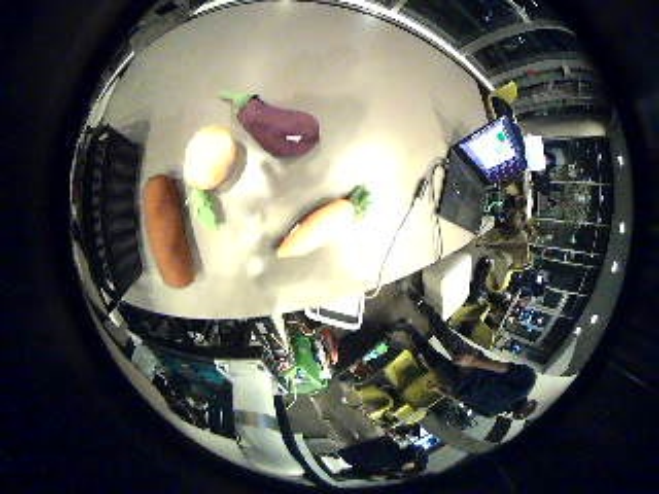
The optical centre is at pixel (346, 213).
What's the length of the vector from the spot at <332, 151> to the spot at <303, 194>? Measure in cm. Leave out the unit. 11.2
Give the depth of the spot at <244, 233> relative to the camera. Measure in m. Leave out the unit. 0.263
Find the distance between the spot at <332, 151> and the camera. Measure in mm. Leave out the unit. 323
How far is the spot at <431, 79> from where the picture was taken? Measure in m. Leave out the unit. 0.439
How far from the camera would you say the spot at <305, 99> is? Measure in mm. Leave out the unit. 290
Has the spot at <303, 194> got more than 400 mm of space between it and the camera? Nope.
